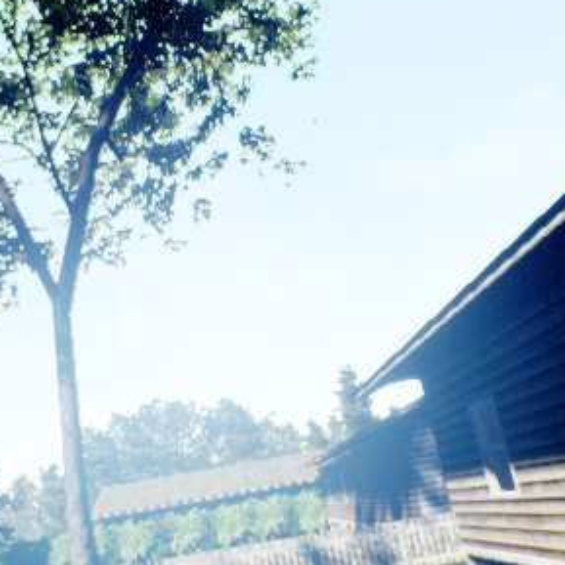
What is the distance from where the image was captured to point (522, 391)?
370 inches

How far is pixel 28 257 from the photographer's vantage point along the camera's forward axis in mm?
16369

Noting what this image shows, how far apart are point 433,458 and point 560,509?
41.7 ft

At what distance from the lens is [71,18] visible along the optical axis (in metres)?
16.5

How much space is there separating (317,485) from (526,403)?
37382mm

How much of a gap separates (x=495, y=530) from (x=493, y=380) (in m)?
2.76

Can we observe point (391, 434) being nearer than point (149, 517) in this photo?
Yes

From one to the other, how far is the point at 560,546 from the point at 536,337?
292cm

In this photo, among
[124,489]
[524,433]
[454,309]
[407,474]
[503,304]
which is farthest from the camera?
[124,489]

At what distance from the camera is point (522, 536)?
9.91 m

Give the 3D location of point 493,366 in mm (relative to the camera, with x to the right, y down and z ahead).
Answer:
(3139, 1380, 10187)

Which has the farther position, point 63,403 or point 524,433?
point 63,403

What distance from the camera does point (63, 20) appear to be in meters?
17.2

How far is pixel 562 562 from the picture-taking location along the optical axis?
28.8 ft

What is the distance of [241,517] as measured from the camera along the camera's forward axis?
39981 mm

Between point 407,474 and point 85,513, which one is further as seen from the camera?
point 407,474

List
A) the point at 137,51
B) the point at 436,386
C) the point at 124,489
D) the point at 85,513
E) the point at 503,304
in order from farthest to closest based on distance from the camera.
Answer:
the point at 124,489
the point at 137,51
the point at 85,513
the point at 436,386
the point at 503,304

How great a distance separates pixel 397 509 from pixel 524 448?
14.9 m

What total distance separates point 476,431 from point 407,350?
2.25 meters

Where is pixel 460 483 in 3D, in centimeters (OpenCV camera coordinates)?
(328, 387, 1208)

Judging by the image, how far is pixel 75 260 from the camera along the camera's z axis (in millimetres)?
16378

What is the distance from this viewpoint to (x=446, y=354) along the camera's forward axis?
1157cm

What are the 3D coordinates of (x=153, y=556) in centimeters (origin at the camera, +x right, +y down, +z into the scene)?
(-850, 1826, 3860)
